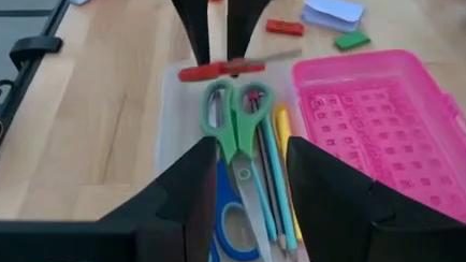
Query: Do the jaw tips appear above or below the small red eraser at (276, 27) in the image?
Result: Below.
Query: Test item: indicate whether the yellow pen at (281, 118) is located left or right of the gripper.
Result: Right.
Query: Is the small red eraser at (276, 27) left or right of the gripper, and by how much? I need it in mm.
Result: Right: 67mm.
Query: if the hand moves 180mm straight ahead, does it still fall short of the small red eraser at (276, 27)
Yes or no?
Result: Yes.
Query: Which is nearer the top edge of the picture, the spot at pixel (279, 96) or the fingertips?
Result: The spot at pixel (279, 96).
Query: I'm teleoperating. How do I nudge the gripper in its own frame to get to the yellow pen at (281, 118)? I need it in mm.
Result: Right: 52mm / down: 90mm / forward: 214mm.
